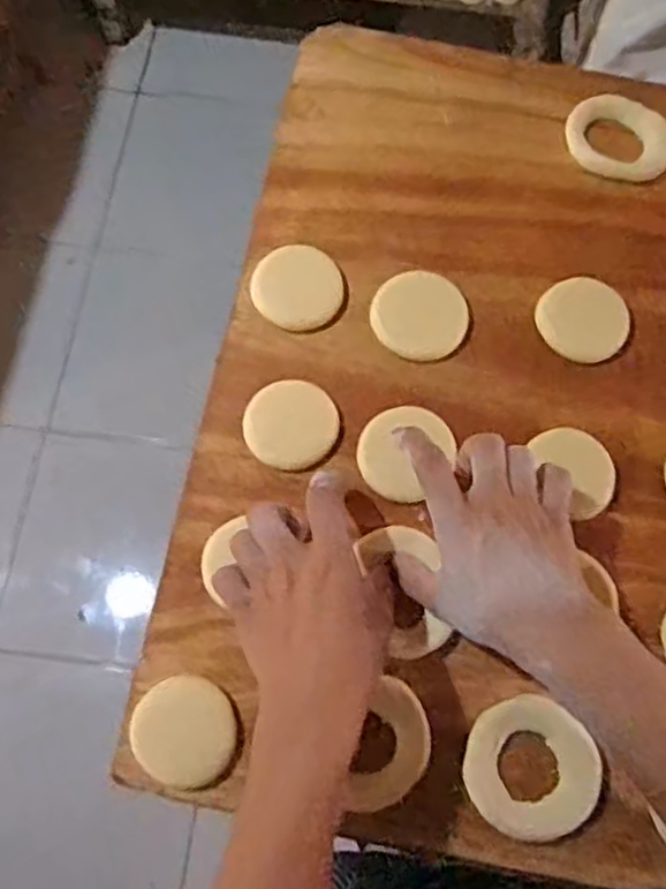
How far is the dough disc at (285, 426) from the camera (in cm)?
57.5
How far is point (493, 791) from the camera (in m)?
0.507
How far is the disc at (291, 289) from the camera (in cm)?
60.2
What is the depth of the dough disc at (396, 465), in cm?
57.0
